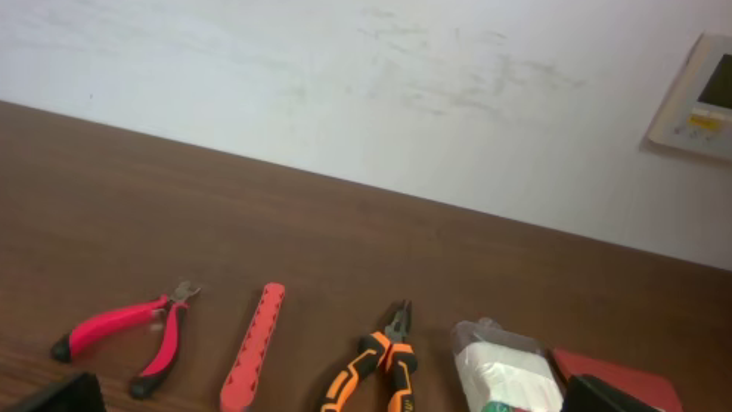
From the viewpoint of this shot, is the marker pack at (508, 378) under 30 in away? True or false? true
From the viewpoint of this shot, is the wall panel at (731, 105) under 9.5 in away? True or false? false
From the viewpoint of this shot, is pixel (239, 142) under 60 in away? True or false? true
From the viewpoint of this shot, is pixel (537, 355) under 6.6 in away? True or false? false
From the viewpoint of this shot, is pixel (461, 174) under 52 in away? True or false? true
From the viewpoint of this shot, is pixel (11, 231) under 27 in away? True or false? true
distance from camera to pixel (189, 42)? 22.3 in
